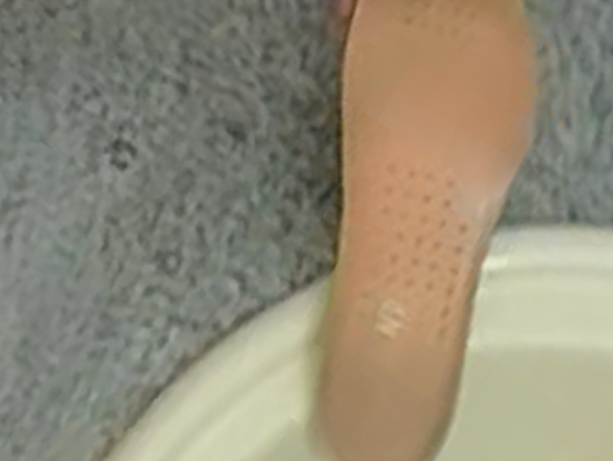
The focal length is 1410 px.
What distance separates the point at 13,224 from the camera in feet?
2.100

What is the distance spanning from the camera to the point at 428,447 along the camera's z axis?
596mm

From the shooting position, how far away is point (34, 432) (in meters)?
0.604

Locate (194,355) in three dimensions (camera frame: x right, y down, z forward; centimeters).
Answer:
(-4.8, 5.4, 61.7)

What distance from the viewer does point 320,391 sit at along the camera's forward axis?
0.600m

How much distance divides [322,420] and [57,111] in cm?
19.4

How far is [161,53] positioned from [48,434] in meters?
0.189

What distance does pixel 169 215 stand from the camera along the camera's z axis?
64.2 cm

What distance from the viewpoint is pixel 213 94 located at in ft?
2.179

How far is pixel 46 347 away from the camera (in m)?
0.618

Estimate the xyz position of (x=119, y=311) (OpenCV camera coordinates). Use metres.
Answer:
(-0.082, 0.035, 0.624)

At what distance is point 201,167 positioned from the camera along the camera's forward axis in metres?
0.650

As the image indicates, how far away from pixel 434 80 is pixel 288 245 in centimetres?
10.5

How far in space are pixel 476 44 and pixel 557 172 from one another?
0.092m

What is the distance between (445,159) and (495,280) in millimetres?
65

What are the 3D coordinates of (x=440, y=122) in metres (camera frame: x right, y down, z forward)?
(0.056, -0.045, 0.589)

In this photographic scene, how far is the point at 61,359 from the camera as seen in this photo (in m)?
0.616

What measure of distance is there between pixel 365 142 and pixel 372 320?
0.244ft
